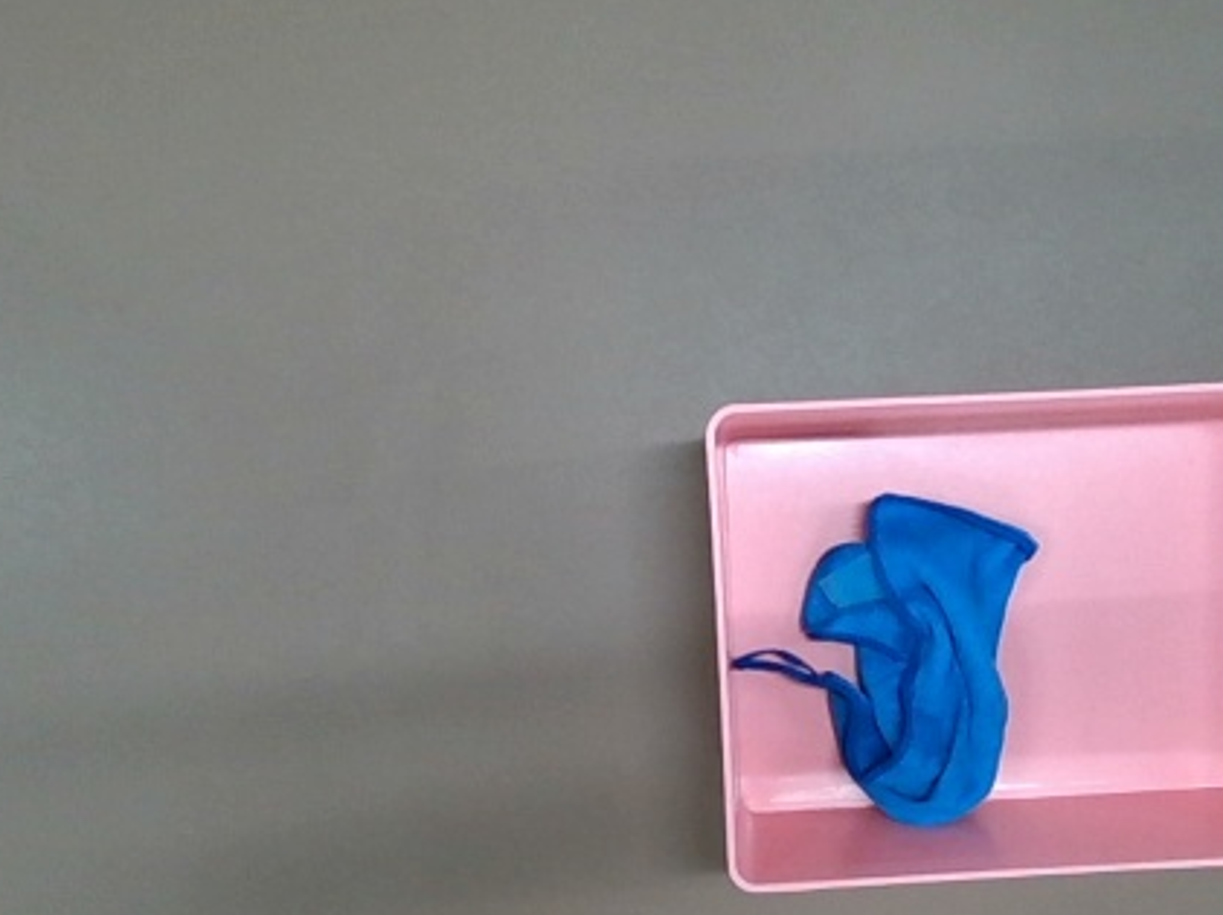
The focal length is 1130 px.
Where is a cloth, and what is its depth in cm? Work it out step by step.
Position in the image: (925, 657)
Edges: (839, 752), (1026, 533)
Apparent size = √((1026 - 839)² + (752 - 533)²) = 288 px
Actual size ≈ 16.2 cm
Distance = focal length × actual size / apparent size = 1130 × 16.2 / 288 = 63.6 cm
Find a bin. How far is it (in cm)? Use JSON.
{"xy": [1166, 625], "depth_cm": 65.2}
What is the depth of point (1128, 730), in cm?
66.0
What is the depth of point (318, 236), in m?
0.62
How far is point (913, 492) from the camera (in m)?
0.64
